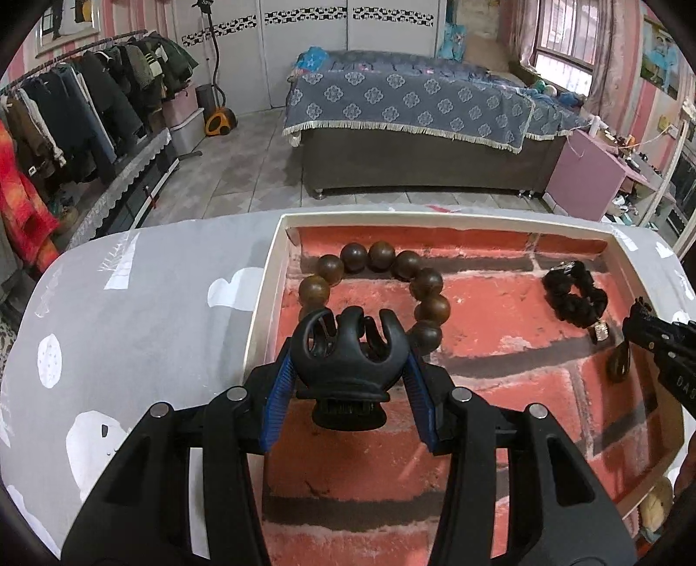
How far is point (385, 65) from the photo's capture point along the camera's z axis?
6.526 feet

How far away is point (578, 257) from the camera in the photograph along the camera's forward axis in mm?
196

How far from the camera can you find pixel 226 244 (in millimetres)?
207

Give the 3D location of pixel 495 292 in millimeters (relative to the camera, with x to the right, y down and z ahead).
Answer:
(108, 11, 176)

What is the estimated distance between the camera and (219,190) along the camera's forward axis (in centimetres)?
160.1

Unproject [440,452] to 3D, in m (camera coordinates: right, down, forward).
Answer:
(0.026, 0.049, 0.060)

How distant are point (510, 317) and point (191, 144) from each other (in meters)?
2.79

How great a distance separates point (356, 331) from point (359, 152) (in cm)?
134.1

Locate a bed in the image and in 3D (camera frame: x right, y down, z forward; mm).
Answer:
[413, 113], at (312, -780, 1084)

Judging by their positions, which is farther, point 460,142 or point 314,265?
point 460,142

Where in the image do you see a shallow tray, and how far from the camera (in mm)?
(261,314), 139 mm

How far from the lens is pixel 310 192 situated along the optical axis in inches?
60.44

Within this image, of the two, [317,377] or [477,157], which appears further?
[477,157]

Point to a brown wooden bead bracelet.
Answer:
[428,282]

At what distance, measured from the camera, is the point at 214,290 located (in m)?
0.18

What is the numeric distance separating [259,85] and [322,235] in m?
3.21

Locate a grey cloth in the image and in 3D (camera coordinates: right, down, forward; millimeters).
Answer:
[130,326], at (-169, 38, 156)

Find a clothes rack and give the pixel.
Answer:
[78, 108]

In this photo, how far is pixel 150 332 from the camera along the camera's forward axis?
0.15m

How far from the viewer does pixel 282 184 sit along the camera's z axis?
5.236ft

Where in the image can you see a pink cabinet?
[587, 174]

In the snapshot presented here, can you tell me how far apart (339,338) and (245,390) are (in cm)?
3.8

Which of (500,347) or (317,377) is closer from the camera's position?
(317,377)
